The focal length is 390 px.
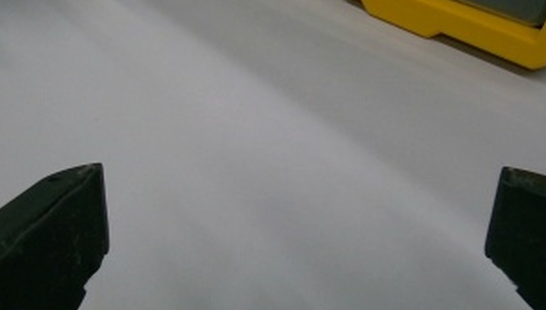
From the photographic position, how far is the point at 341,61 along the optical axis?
25.1 cm

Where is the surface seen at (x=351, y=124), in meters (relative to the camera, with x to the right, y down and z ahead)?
(0.042, -0.016, 0.211)

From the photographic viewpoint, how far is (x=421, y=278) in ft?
0.498

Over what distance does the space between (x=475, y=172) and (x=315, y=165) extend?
75 millimetres

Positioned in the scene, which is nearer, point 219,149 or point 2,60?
point 219,149

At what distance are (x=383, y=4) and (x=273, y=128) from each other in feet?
0.459

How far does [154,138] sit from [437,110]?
0.155 metres

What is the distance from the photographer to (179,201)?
0.178 meters

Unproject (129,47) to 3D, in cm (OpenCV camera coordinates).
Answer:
(-10.1, -7.5, 26.7)

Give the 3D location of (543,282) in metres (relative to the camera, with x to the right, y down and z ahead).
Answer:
(0.053, 0.025, 0.079)

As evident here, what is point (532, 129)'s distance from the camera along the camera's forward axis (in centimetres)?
20.6

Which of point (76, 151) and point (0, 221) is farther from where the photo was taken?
point (76, 151)

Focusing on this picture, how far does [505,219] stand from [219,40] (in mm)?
225

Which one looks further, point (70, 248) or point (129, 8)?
point (129, 8)

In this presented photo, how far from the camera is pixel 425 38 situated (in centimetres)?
26.8

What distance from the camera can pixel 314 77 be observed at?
0.240 meters

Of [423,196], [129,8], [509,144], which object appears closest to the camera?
[423,196]

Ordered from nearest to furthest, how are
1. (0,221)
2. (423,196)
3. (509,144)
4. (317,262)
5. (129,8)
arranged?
(0,221), (317,262), (423,196), (509,144), (129,8)

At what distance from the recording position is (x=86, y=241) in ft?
0.255

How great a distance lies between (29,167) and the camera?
0.632 feet

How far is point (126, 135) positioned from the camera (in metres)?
0.208

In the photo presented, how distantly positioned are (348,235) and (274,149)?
5.8 centimetres

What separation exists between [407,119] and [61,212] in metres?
0.184
